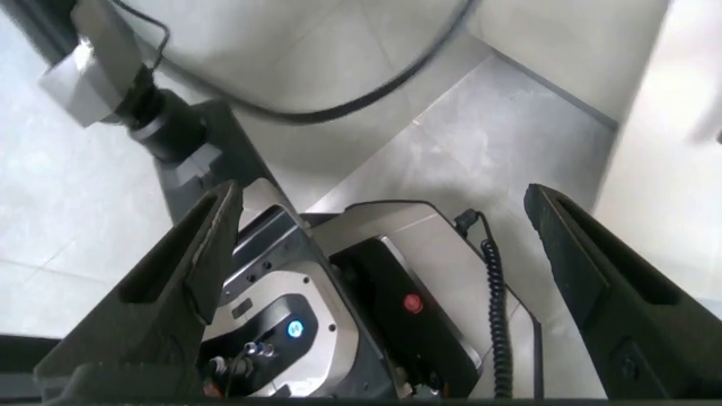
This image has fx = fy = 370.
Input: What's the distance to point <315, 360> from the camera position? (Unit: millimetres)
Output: ~399 millimetres
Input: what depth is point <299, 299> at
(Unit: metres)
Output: ~0.431 metres
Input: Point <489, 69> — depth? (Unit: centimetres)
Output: ~89.8 centimetres
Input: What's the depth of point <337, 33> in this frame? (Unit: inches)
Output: ~26.1 inches
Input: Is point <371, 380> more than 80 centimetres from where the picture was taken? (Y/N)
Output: N
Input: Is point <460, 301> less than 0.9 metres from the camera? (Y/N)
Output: Y
